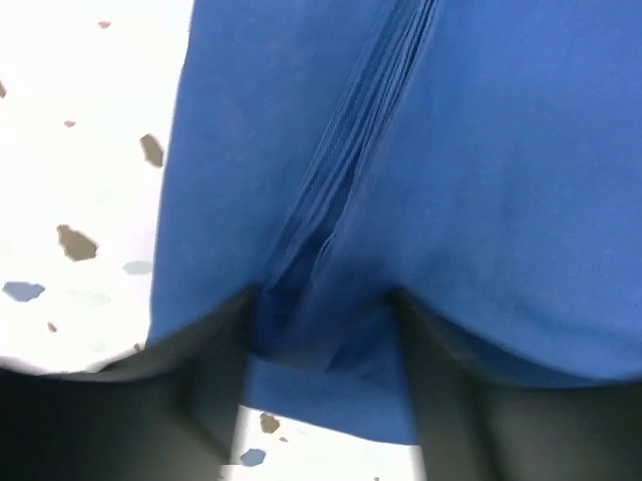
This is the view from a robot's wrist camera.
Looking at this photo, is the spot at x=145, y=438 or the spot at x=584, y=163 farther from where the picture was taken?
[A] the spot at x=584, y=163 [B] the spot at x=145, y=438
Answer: [A] the spot at x=584, y=163
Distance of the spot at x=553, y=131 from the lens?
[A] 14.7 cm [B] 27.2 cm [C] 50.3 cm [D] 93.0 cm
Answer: [A] 14.7 cm
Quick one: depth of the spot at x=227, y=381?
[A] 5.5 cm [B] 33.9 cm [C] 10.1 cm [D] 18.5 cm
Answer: [C] 10.1 cm
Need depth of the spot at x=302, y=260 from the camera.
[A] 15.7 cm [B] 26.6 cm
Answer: [A] 15.7 cm
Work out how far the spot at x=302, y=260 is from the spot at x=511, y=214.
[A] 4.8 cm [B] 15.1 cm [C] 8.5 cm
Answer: [C] 8.5 cm
